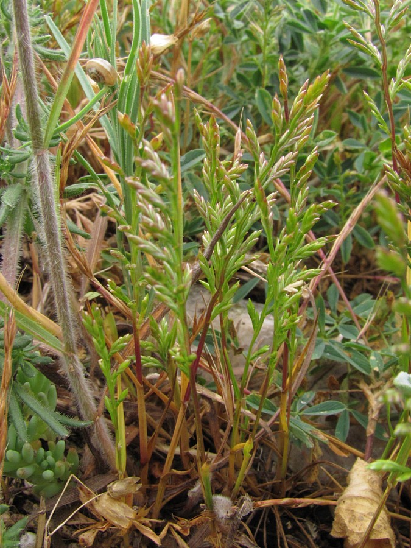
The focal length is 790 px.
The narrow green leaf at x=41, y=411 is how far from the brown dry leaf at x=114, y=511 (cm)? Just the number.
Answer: 3.7
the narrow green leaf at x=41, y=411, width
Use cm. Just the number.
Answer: 0.4
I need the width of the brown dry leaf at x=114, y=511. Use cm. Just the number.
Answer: 0.7
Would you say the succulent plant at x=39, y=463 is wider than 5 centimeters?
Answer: no
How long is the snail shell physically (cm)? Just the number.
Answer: 1.1
